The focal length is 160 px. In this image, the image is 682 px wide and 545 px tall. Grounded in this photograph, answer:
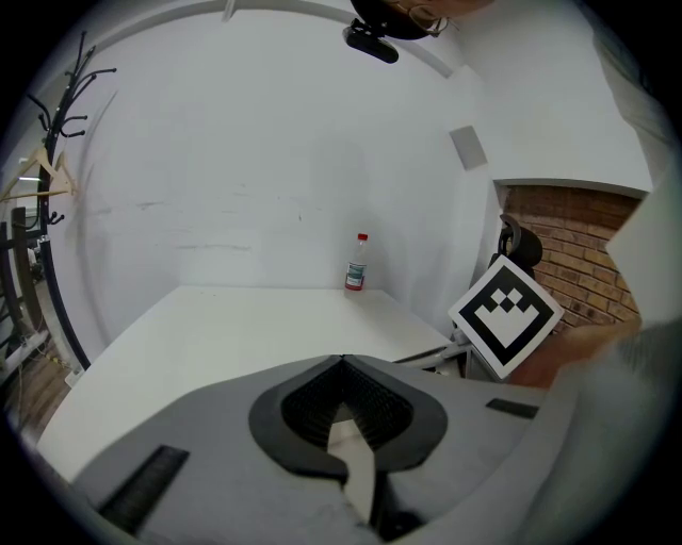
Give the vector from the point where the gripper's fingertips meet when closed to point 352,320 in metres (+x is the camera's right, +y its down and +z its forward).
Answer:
(0.022, 0.089, 0.338)

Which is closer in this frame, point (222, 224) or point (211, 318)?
point (211, 318)

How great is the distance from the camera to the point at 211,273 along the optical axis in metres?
0.49

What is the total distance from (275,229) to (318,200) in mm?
182

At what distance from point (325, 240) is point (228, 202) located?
1.207 feet

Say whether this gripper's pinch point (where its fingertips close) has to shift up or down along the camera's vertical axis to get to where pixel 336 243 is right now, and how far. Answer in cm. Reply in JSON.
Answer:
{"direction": "up", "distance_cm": 16.1}

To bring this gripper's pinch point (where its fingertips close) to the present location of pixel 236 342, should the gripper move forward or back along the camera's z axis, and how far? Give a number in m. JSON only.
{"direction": "forward", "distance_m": 0.180}

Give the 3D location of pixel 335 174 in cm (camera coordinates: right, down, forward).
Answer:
(-2.4, -35.8, 53.7)

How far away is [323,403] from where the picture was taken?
0.242 feet

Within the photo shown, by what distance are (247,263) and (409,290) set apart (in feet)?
2.44

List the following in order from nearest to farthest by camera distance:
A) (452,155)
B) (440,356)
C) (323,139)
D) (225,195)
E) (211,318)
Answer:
(440,356)
(211,318)
(225,195)
(323,139)
(452,155)

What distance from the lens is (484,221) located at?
0.67m

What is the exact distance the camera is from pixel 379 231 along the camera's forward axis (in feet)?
2.14

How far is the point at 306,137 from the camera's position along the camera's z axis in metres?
0.47

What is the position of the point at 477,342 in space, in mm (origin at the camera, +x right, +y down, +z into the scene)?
(95, 50, 87)

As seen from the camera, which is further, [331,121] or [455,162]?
[455,162]

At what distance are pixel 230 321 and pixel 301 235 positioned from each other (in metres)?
0.36

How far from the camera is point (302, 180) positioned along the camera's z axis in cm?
51.0

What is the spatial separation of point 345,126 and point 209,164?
1.688 feet

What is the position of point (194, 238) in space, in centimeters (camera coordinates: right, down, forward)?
(-51.4, -11.3, 44.1)

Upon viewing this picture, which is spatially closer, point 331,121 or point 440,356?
point 440,356

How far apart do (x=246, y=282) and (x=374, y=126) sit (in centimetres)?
80.4

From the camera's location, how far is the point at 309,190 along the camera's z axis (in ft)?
1.73

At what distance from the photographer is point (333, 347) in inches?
13.18

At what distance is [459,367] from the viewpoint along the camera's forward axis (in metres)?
0.10

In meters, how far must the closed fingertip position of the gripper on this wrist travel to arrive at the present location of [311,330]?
0.30

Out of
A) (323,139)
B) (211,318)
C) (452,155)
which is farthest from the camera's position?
(452,155)
